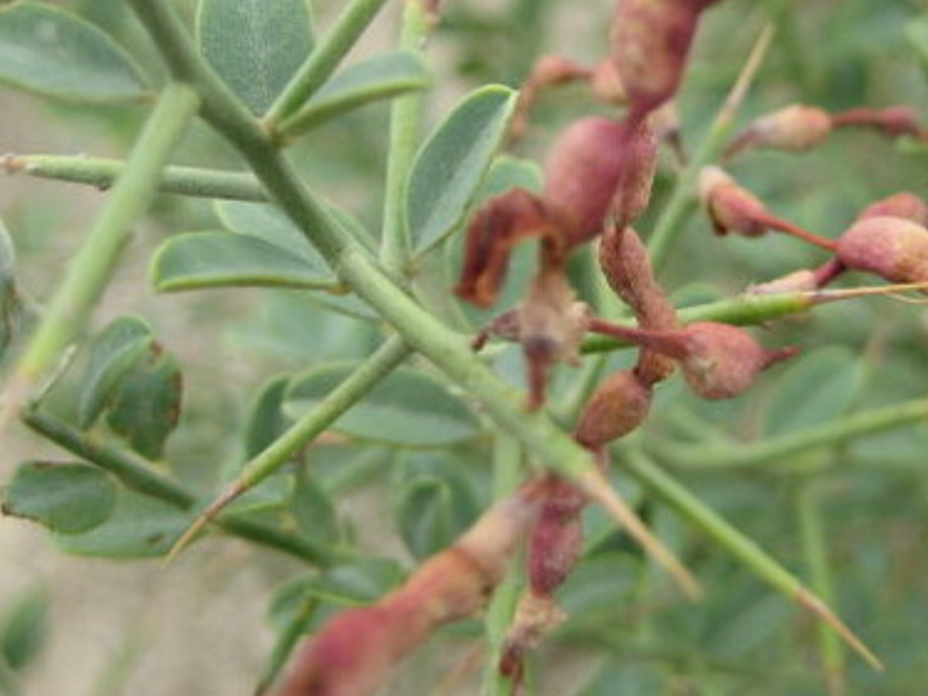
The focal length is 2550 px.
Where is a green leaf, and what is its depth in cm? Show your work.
Location: (389, 407)
Endpoints: (288, 390), (478, 427)
Size in the image = sqrt((478 - 288)^2 + (427 - 390)^2) = 194 px
Physical size: about 1.2 cm
Depth = focal length * physical size / size in the image = 2550 * 1.2 / 194 = 15.8 cm
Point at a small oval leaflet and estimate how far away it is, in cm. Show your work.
Location: (456, 164)
Endpoints: (412, 251), (498, 85)
Size in the image = sqrt((498 - 412)^2 + (251 - 85)^2) = 187 px
Physical size: about 1.1 cm
Depth = focal length * physical size / size in the image = 2550 * 1.1 / 187 = 15.0 cm
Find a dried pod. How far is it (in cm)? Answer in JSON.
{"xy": [404, 617], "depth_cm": 11.6}
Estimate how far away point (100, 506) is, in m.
0.157
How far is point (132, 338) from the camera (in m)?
0.161
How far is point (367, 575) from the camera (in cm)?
16.6
